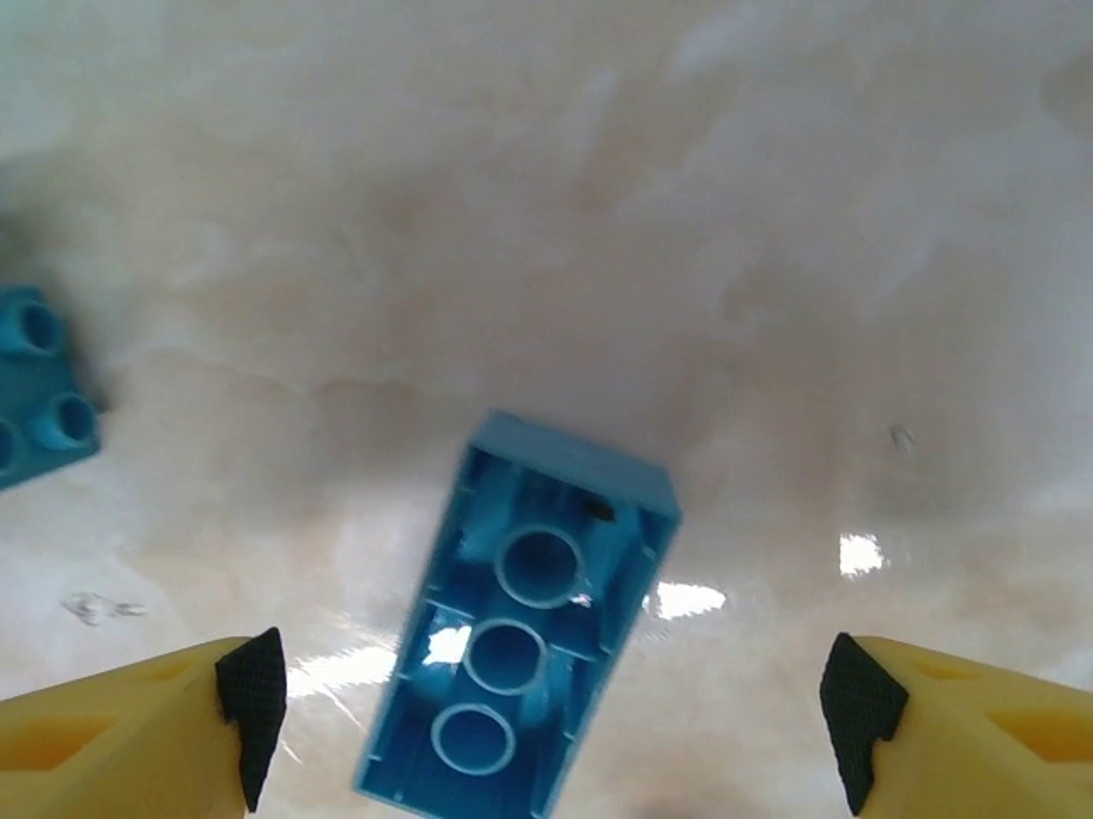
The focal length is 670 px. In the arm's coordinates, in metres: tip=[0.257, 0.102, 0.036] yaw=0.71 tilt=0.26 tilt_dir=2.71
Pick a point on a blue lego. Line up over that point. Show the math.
Blue lego: pixel (521, 640)
Going straight down, the gripper lands at: (557, 634)
Error right in the image ≈ -0.005 m
Error up in the image ≈ -0.003 m
Image right, in the arm's axes = (cos(yaw), sin(yaw)) = (cos(0.71), sin(0.71)) = (0.758, 0.652)
Image up, in the arm's axes = (-sin(yaw), cos(yaw)) = (-0.652, 0.758)
Move = error right × image right + error up × image up = -0.005 × (0.758, 0.652) + (-0.003) × (-0.652, 0.758) = (-0.002, -0.006) m
Goal = tip + move = (0.257, 0.102) + (-0.002, -0.006) = (0.255, 0.096) m
Length of the move = √((-0.002)² + (-0.006)²) = 0.006 m
Lined up already (within 0.02 m)? 0.006 < 0.02, so yes
